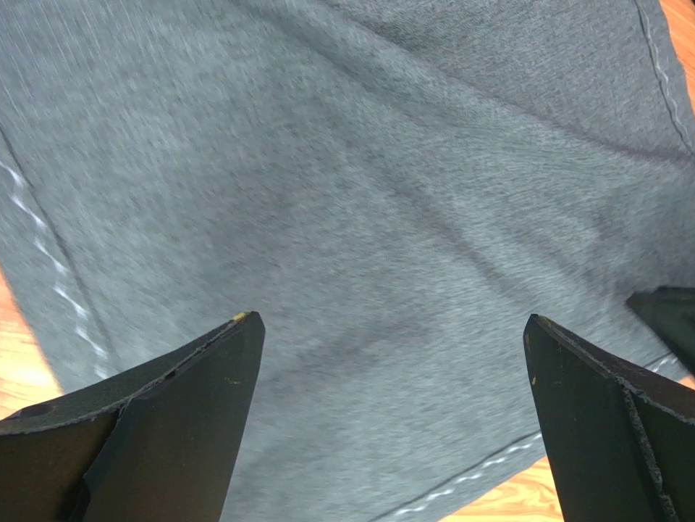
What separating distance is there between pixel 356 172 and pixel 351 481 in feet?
0.622

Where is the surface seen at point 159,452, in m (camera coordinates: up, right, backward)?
(-0.035, -0.034, -0.088)

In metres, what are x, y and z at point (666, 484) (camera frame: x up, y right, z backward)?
(-0.034, 0.049, -0.067)

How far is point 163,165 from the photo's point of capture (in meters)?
0.247

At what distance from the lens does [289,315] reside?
0.271 m

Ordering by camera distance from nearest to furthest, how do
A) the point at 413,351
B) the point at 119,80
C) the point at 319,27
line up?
1. the point at 119,80
2. the point at 319,27
3. the point at 413,351

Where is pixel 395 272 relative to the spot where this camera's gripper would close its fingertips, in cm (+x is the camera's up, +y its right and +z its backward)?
(1.3, 1.5, -13.9)

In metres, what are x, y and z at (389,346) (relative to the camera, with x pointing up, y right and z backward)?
(-0.053, 0.027, -0.290)

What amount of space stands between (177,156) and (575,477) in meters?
0.225

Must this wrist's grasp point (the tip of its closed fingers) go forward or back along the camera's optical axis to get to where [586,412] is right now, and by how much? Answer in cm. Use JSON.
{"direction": "back", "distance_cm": 5.3}

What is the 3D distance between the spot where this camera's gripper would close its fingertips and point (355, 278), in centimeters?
13.3

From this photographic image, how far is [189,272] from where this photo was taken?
0.834 feet

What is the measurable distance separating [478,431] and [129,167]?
26.7cm

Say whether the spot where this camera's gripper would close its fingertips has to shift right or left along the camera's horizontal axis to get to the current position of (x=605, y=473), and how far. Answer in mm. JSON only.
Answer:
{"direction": "right", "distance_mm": 36}

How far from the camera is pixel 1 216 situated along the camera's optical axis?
0.229 meters

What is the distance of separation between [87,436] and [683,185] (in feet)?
1.406

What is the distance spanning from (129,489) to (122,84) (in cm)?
21.4

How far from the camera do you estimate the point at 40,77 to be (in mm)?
229

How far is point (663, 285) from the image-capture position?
0.359m

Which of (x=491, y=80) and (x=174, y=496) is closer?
(x=174, y=496)

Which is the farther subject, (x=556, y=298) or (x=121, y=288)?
(x=556, y=298)

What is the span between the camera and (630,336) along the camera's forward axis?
0.352 m

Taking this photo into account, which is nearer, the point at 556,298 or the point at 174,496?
the point at 174,496

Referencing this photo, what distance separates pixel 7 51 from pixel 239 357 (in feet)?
0.638

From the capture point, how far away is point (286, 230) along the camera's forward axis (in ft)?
0.875

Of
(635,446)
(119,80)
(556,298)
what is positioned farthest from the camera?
(556,298)

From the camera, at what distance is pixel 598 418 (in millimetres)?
90
